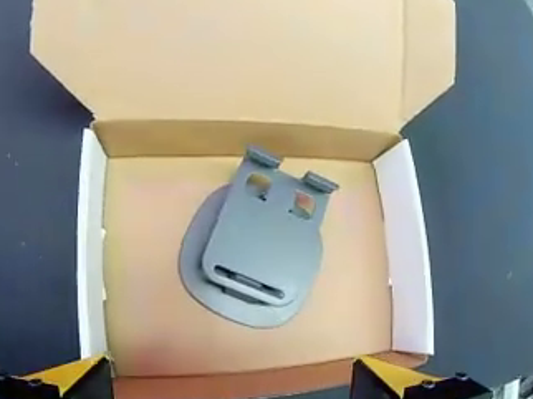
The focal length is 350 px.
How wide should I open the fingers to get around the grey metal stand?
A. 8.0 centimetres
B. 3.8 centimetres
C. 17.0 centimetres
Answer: A
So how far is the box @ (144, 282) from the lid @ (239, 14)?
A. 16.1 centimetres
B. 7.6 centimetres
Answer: A
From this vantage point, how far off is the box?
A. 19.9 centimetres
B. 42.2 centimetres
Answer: A
